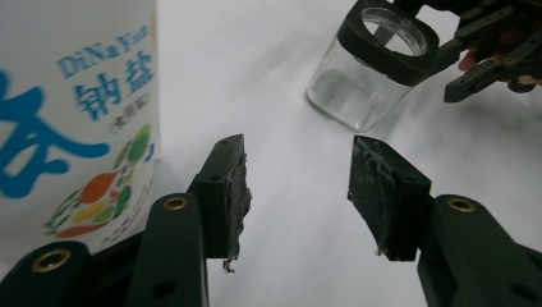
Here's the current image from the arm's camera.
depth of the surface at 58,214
approx. 9.8cm
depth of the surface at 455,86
approx. 22.4cm
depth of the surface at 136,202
approx. 14.6cm
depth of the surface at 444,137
approx. 29.1cm
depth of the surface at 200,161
approx. 19.9cm
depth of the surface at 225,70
approx. 25.2cm
